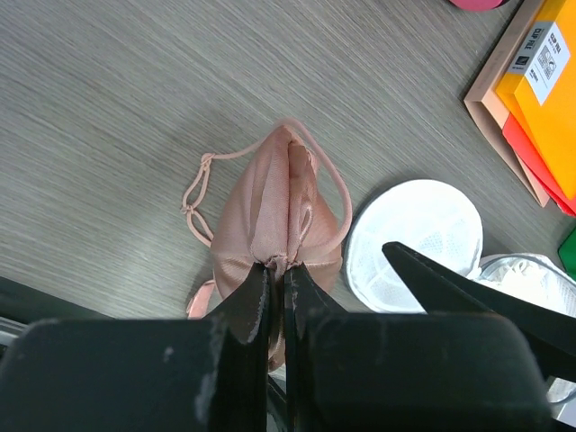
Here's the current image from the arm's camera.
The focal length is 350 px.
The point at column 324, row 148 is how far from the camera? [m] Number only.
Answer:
0.354
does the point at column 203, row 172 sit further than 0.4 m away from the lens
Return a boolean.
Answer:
False
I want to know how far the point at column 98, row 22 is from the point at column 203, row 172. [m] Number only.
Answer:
0.135
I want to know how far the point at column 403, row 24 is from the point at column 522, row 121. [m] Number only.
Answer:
0.179
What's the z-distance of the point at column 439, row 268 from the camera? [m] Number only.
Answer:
0.173
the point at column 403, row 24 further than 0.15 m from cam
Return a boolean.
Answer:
True
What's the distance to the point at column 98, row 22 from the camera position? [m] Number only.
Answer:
0.261
